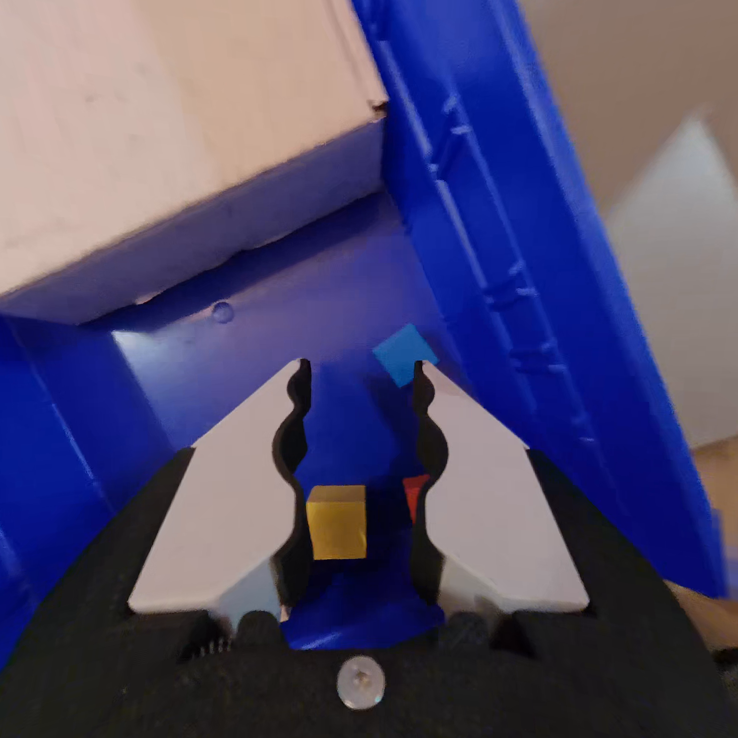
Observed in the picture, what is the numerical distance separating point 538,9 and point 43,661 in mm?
268

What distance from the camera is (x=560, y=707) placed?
44 millimetres

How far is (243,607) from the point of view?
61mm

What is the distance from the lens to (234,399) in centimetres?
19.0

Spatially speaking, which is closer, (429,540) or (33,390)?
(429,540)

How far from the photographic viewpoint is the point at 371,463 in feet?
0.625

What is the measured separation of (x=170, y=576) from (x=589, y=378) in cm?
10.6

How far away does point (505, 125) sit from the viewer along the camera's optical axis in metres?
0.100

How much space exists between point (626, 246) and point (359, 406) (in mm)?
144

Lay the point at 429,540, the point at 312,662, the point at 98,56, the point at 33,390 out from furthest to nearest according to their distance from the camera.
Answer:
the point at 33,390 → the point at 98,56 → the point at 429,540 → the point at 312,662

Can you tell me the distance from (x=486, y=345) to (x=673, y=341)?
10.5 cm

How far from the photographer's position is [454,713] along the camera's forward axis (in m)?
0.043

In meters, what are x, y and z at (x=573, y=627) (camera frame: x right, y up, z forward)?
(0.031, -0.039, 0.056)

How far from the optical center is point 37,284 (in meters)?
0.139

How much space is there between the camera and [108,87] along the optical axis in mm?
137

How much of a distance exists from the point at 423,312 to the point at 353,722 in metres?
0.163

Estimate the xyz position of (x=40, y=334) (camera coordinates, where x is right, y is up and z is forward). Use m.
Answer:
(-0.152, 0.015, 0.189)

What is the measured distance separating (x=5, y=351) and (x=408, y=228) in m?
0.186

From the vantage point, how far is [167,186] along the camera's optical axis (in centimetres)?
13.7

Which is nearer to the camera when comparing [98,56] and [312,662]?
[312,662]

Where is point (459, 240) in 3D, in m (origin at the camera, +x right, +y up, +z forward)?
(0.031, 0.042, 0.141)

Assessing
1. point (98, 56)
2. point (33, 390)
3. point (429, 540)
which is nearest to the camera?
point (429, 540)
